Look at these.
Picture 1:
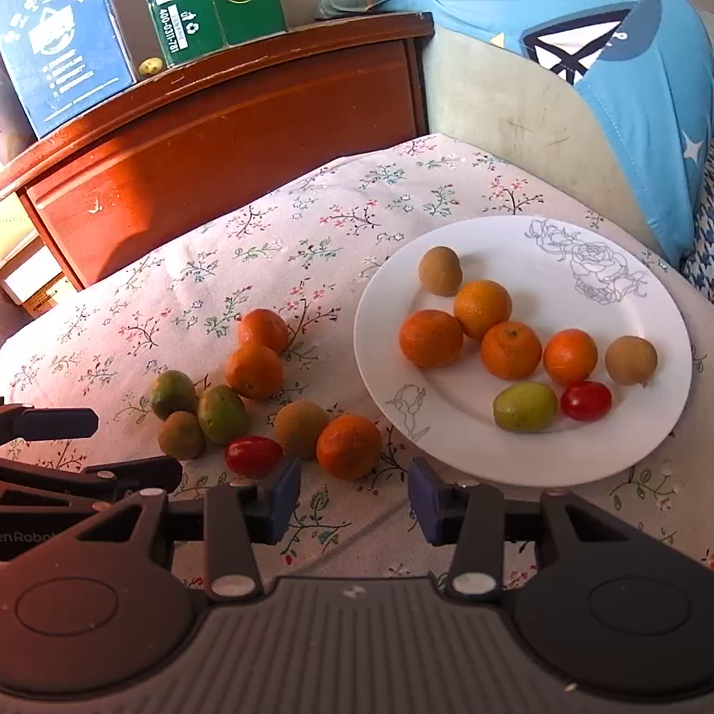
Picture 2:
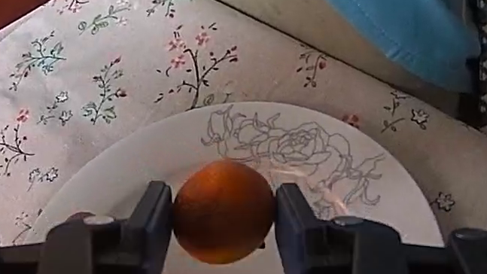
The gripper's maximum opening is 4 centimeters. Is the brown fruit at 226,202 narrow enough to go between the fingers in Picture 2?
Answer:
yes
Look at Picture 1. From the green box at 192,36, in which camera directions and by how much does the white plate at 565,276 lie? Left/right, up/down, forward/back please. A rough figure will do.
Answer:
28 centimeters to the right, 23 centimeters down and 1 centimeter back
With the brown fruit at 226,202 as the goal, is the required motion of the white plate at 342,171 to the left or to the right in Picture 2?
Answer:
left
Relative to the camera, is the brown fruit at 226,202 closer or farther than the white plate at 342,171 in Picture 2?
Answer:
closer
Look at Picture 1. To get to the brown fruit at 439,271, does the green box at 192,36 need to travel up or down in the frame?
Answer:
down
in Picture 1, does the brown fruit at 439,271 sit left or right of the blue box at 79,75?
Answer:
right
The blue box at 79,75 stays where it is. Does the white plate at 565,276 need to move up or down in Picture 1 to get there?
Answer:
up
